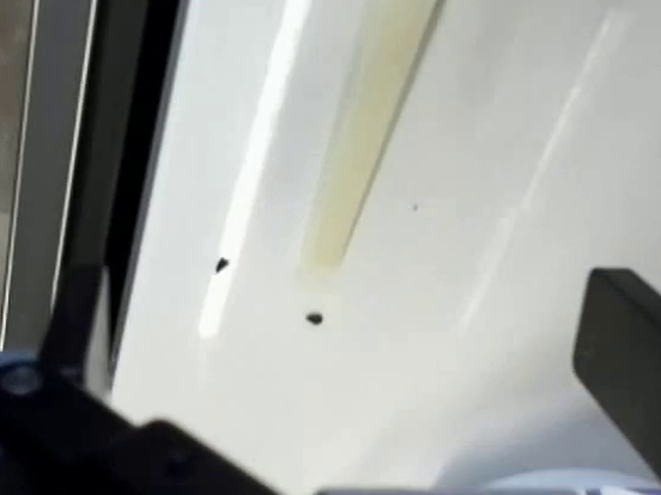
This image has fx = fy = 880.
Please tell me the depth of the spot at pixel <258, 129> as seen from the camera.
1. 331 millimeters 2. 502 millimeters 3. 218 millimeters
3
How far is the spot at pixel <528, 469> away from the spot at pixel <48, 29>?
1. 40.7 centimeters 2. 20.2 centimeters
2
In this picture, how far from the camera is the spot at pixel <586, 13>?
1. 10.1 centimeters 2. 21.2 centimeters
2
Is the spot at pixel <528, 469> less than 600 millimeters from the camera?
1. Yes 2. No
1
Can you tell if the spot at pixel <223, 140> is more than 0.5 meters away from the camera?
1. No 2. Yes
1
